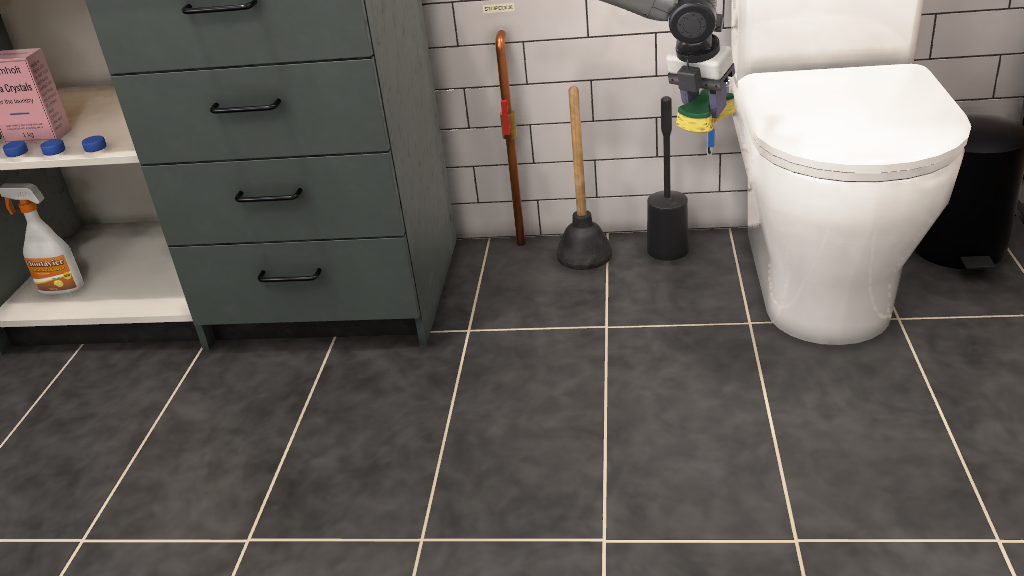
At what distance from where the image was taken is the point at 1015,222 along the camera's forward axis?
221.4cm

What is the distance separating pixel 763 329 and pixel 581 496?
0.600m

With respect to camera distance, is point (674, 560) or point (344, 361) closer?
point (674, 560)

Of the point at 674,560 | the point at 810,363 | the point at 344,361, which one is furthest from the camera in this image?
the point at 344,361

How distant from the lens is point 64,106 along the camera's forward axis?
2152 millimetres

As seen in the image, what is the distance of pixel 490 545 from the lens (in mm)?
1528

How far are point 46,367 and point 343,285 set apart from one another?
73.1 cm

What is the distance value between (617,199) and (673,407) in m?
0.699

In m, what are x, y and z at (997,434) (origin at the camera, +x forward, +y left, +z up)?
(1.629, -0.840, -0.254)

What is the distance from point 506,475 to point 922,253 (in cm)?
111.6

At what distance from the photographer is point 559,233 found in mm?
2378

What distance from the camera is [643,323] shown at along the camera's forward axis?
6.609 ft

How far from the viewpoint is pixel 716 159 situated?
2231 mm

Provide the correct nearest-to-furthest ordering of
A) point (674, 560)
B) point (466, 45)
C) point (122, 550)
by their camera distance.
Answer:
point (674, 560) < point (122, 550) < point (466, 45)

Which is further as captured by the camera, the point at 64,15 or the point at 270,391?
the point at 64,15

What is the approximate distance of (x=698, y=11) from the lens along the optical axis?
4.674 ft

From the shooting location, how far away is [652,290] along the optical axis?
6.955ft

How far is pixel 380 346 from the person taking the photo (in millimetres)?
2038

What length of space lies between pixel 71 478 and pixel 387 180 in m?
0.817

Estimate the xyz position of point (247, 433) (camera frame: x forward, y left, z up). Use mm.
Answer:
(1832, 515, -283)

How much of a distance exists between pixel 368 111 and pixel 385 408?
57.6 cm

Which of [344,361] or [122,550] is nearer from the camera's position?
[122,550]

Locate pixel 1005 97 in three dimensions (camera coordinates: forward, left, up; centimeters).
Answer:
(209.0, -109.6, 42.3)
